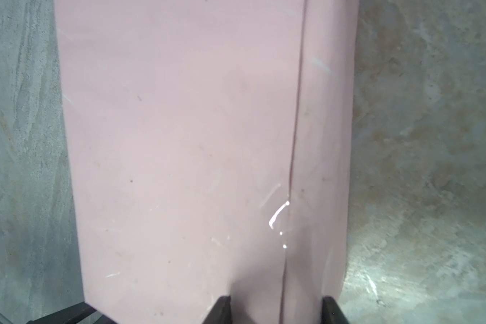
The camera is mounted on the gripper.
The gripper's remaining advance to be level with the paper at (206, 46) is 3 cm.
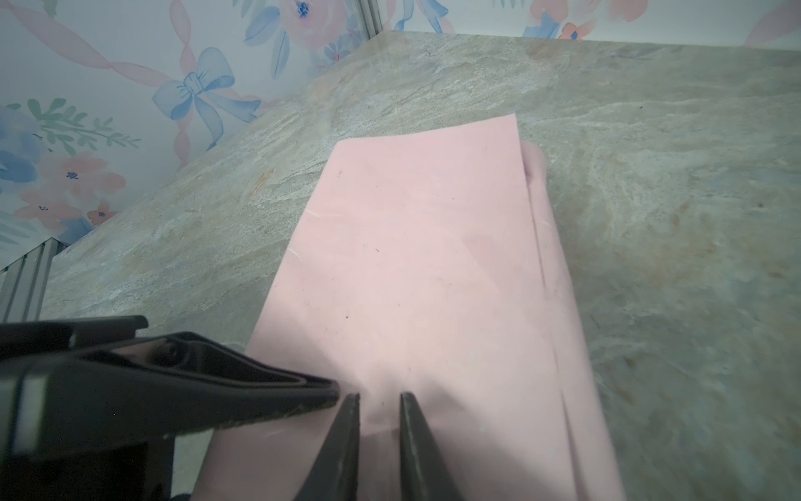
The gripper's remaining advance to be level with the paper at (421, 296) is 4 cm.
